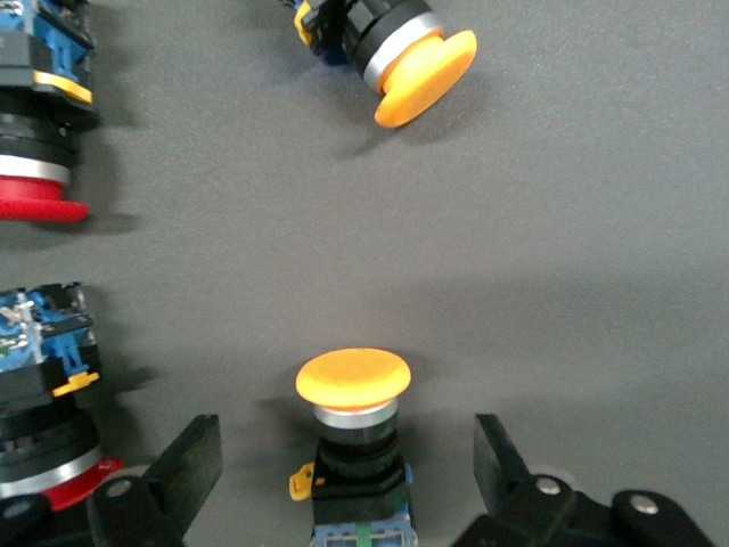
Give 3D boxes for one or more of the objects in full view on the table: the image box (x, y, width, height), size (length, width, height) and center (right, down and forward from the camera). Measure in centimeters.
yellow push button: [375, 31, 102, 97]; [3.5, 1.6, 3.1]; [1.7, -6.0, 14.2] cm
yellow push button: [296, 349, 115, 61]; [3.8, 1.3, 2.8]; [-0.4, 3.6, 15.6] cm

